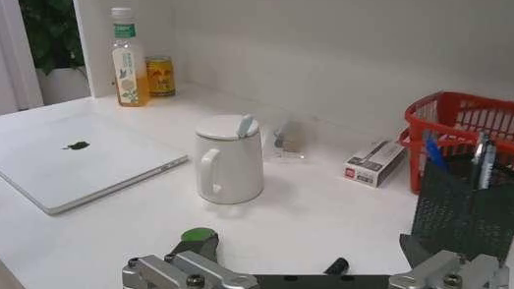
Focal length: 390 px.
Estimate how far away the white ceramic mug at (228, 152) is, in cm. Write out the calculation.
Actual span ≈ 11.5 cm
Edge pixels: (228, 115), (228, 202)
Span in pixels = 202 − 115 = 87 px
Distance from the camera = focal length × actual span / span in pixels = 390 × 11.5 / 87 = 51.6 cm
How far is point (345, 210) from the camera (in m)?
0.493
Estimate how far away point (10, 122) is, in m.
0.732
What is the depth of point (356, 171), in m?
0.561
